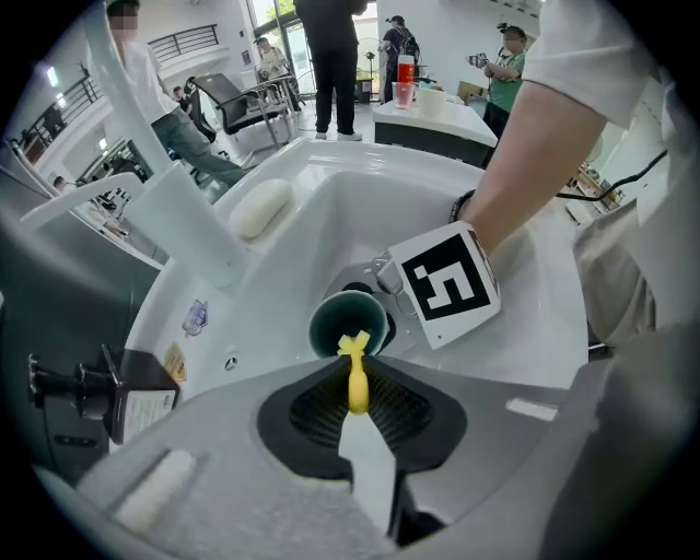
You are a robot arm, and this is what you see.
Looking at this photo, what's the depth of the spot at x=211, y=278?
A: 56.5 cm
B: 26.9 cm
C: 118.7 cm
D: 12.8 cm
D
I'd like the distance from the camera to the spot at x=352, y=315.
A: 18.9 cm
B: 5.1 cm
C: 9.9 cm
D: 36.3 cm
A
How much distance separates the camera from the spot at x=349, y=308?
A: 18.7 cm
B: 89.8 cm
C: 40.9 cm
A
